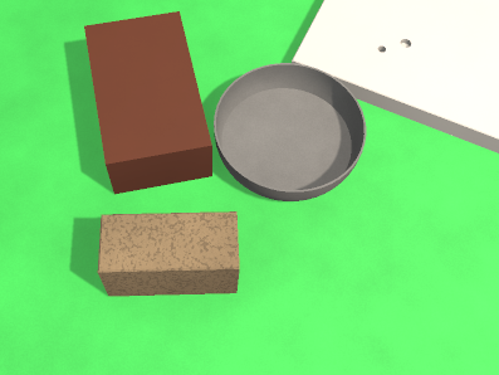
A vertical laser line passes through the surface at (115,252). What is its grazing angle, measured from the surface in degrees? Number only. 90
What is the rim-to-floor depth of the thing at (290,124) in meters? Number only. 0.017
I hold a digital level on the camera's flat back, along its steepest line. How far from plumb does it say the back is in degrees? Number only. 63
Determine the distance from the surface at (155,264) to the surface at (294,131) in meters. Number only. 0.116
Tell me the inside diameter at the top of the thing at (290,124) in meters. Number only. 0.075
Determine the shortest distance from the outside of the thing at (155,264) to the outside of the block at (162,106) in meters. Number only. 0.027
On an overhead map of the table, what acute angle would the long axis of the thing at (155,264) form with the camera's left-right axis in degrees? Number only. 3
